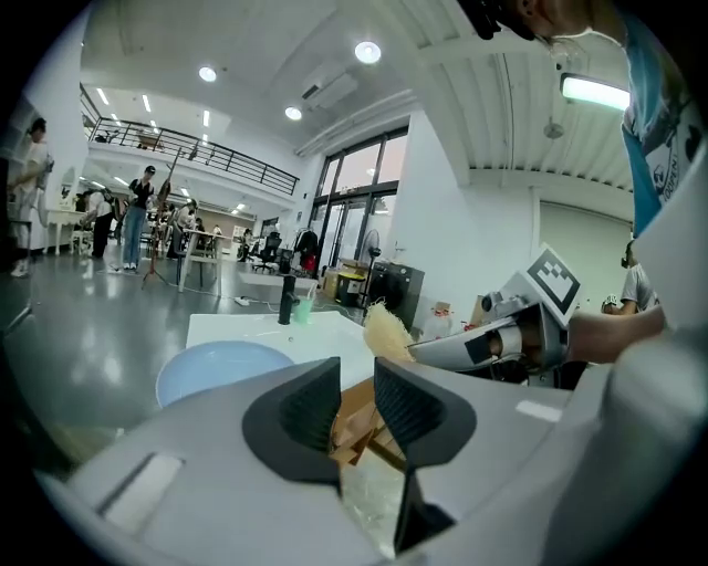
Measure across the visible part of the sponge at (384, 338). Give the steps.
Real size: about 3.9 cm
Edge pixels: (369, 349), (403, 326)
Size in the image = sqrt((403 - 369)^2 + (349 - 326)^2) = 41 px
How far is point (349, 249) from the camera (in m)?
4.049
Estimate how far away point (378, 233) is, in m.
3.472
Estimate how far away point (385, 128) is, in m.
3.342
